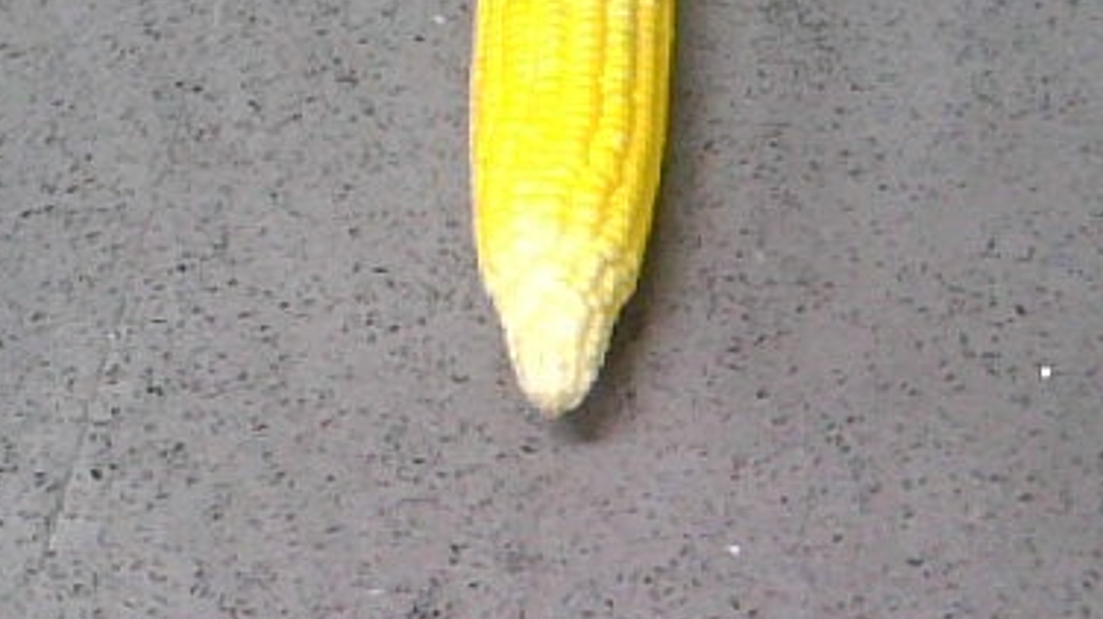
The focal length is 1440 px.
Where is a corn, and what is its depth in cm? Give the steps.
Location: (570, 86)
Edge pixels: (470, 96), (666, 110)
Span in the image = √((666 − 470)² + (110 − 96)²) = 196 px
Physical span ≈ 4.7 cm
Depth = focal length × physical span / span in the image = 1440 × 4.7 / 196 = 34.5 cm
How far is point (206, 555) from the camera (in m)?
0.312
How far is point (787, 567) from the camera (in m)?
0.307
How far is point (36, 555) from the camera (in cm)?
31.3
